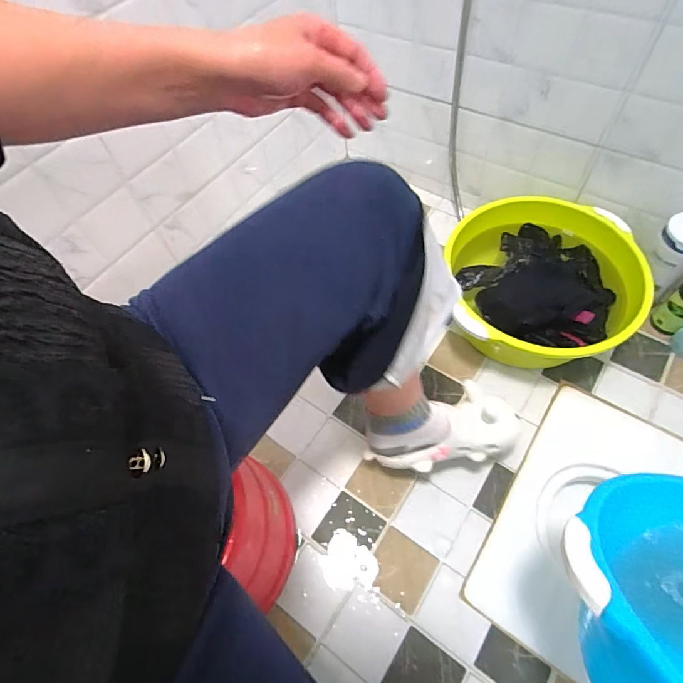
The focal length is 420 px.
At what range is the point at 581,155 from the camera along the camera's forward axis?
811 millimetres

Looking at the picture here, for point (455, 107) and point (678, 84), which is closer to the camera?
point (678, 84)

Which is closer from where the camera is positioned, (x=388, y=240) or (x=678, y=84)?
(x=388, y=240)

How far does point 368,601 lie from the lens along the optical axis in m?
0.66

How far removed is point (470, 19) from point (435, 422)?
0.71m

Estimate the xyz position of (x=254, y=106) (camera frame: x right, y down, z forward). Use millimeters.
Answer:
(-71, -192, 342)

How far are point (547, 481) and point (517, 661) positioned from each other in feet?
0.91

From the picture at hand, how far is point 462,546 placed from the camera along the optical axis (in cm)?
70.1

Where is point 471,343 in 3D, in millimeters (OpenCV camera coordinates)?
(270, 3, 868)

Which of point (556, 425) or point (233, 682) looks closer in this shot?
point (233, 682)

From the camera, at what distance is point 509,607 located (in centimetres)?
65.6

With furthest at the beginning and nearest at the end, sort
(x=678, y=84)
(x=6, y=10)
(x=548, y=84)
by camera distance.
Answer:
(x=548, y=84)
(x=678, y=84)
(x=6, y=10)

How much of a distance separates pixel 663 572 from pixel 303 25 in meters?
0.65

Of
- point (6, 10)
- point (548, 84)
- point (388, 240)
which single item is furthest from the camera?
point (548, 84)

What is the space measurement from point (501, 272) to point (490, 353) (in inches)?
6.56

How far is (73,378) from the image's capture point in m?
0.18

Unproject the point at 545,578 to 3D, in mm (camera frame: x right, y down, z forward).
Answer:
(332, 385, 682)

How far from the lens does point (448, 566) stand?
68.5 centimetres

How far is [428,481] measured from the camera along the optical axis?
29.66 inches

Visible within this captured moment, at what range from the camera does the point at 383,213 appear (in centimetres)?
40.6

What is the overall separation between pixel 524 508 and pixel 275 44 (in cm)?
75.6

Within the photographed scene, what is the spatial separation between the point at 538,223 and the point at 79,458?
945mm

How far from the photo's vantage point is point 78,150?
0.61 metres
